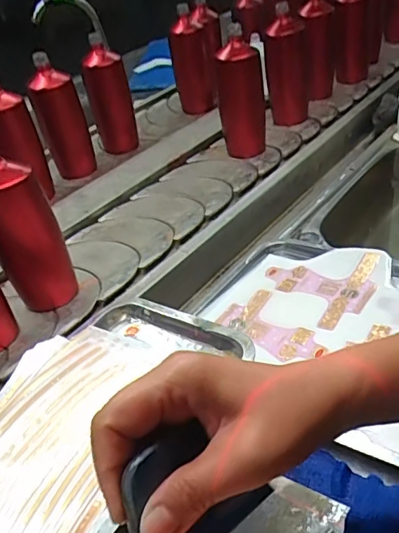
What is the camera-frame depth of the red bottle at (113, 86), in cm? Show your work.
Edge pixels: (92, 33), (125, 154)
Actual span parallel to the image plane ≈ 25.4 cm
Span in pixels = √((125 − 92)² + (154 − 33)²) = 125 px
Focal length ≈ 500 px
Distance = focal length × actual span ÷ span in pixels = 500 × 25.4 ÷ 125 = 101.6 cm
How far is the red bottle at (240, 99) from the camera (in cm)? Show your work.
Edge pixels: (234, 22), (246, 159)
Actual span parallel to the image plane ≈ 25.1 cm
Span in pixels = √((246 − 234)² + (159 − 22)²) = 138 px
Distance = focal length × actual span ÷ span in pixels = 500 × 25.1 ÷ 138 = 90.9 cm
